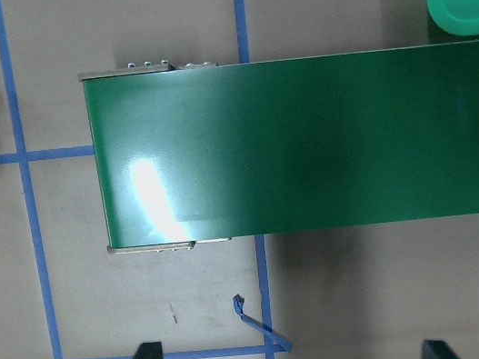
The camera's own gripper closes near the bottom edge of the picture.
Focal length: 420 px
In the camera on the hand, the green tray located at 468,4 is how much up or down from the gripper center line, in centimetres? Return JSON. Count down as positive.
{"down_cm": -21.8}

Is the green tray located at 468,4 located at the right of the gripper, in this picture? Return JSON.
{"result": true}

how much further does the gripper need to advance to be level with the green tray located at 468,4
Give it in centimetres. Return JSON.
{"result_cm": 27.6}

